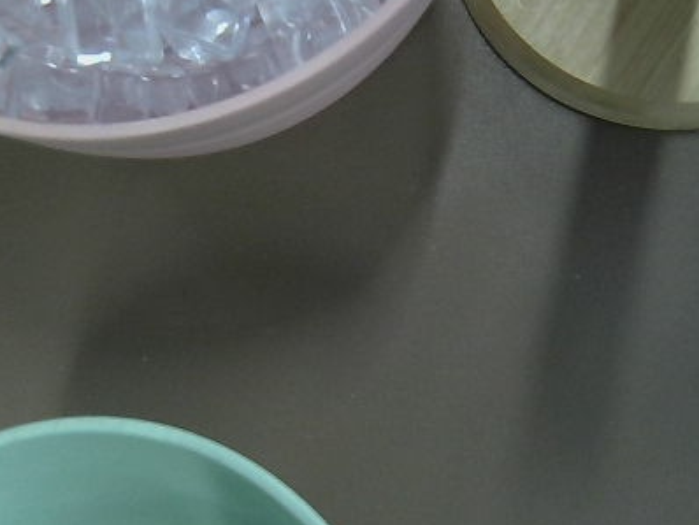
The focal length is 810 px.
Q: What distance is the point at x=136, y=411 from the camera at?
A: It's 276 millimetres away.
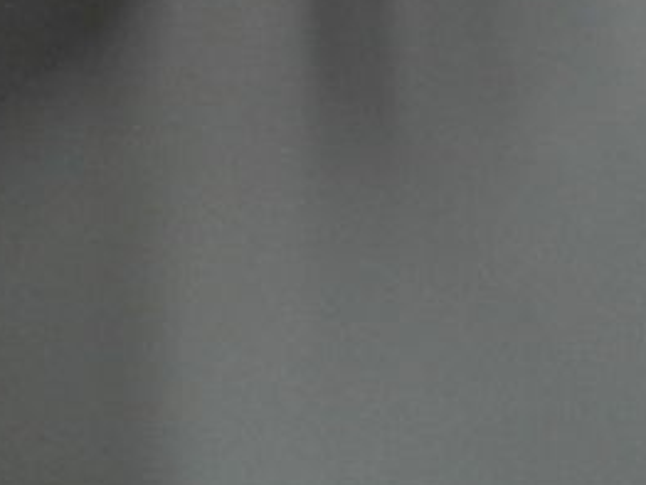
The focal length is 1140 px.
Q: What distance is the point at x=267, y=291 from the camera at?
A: It's 367 millimetres away.
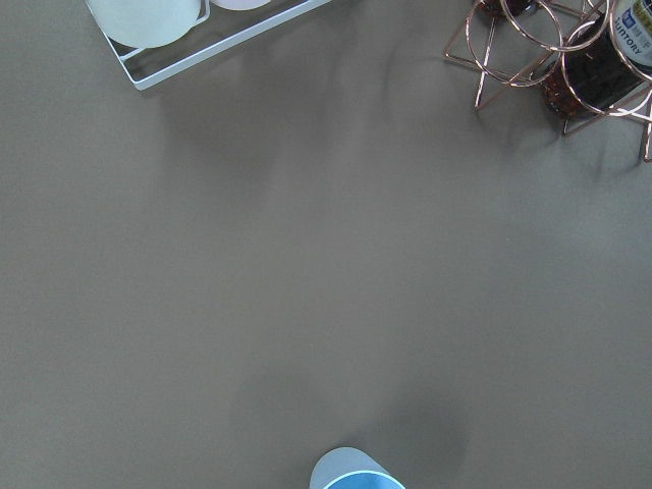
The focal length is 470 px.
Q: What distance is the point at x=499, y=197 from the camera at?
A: It's 438 millimetres away.
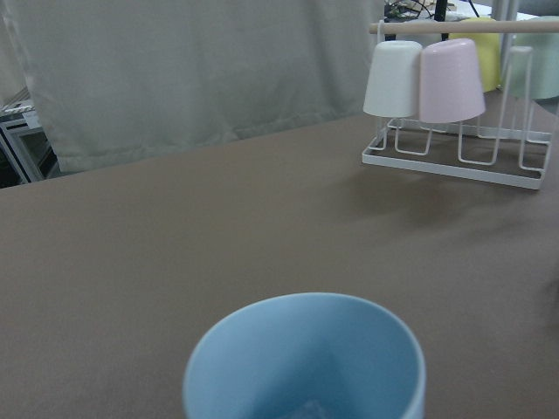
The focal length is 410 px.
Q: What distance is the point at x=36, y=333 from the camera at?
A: It's 411 millimetres away.
